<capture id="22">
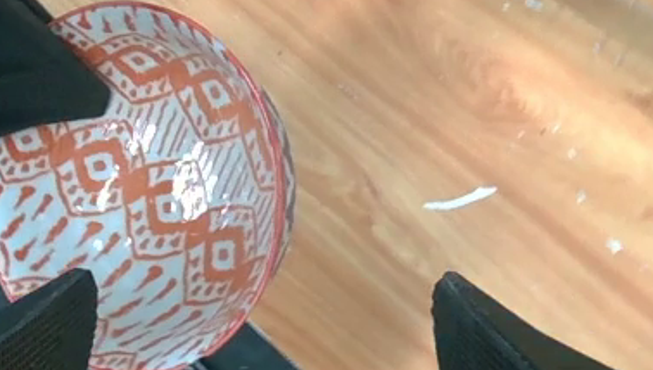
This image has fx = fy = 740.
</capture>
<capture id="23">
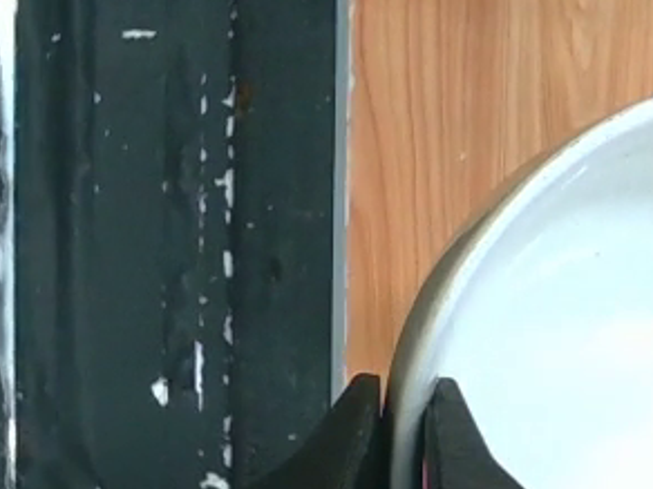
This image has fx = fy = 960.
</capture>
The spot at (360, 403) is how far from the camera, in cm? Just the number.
12.9
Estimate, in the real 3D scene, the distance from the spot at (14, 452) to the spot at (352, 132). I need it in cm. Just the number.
13.5
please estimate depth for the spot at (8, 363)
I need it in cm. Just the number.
28.1
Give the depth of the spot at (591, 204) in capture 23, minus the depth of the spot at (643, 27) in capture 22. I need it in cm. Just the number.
-21.0
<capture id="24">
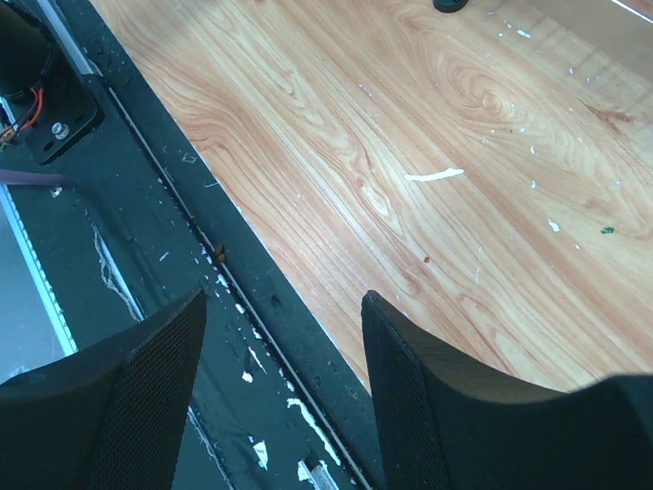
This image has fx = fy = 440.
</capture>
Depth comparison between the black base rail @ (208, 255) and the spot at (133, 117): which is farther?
spot at (133, 117)
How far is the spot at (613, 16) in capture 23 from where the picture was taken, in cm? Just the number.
31.9
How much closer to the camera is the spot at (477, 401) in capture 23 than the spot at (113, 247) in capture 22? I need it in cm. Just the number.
10.5
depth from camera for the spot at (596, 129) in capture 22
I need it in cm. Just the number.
35.6
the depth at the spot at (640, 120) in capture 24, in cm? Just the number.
25.0
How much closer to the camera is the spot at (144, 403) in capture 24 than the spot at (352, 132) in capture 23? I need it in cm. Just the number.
21.2
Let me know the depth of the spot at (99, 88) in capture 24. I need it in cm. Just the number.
36.1
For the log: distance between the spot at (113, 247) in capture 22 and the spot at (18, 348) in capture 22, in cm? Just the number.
16.8
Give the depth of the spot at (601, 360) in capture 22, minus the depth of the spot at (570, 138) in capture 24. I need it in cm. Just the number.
7.4
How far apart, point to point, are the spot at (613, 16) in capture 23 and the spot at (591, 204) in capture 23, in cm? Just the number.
18.6
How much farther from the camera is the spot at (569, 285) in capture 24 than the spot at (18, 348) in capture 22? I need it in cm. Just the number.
13.4
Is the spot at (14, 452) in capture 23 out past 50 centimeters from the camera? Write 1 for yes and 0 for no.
0
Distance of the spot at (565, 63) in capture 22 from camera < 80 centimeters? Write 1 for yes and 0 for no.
1
